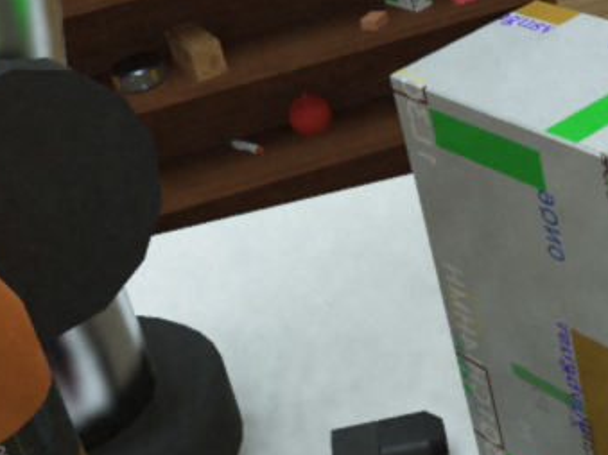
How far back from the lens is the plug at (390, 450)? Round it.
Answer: Roughly 53 centimeters.
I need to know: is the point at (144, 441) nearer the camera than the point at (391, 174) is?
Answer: Yes.
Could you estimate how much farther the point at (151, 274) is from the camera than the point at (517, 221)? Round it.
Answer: Roughly 31 centimeters.
